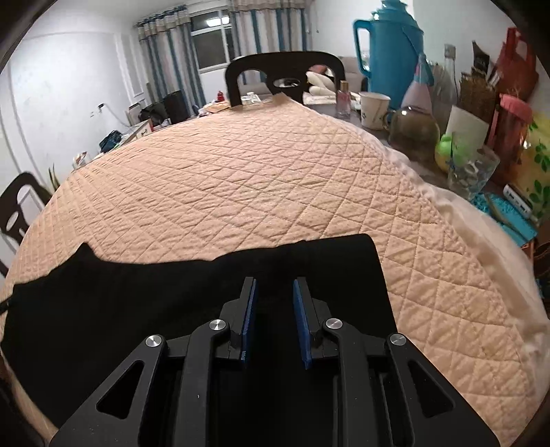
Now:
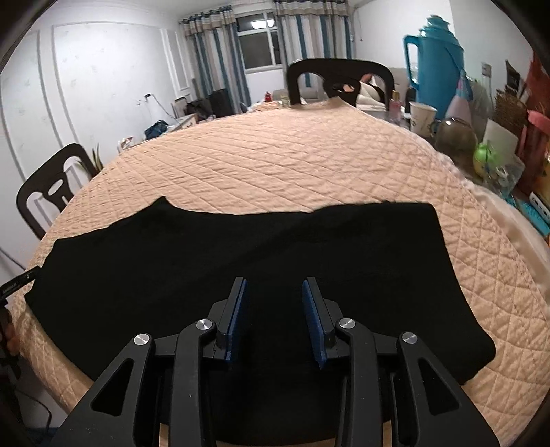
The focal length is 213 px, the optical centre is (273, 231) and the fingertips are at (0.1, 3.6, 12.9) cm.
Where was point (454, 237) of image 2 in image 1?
[405, 269]
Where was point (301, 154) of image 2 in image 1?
[225, 171]
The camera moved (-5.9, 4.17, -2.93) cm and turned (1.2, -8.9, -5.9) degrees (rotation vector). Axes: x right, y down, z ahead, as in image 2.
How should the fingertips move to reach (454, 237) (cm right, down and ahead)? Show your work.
In image 1: (405, 269)
Lens distortion: too large to triangulate
Estimated depth ≈ 16.4 cm
Right of the camera ≈ 19.2 cm
Down from the camera ≈ 0.7 cm
Offset = (right, down, depth) - fingertips = (19.2, 0.7, 16.4) - (0.1, 3.6, 12.9) = (19.1, -2.9, 3.5) cm
Between the fingers? no
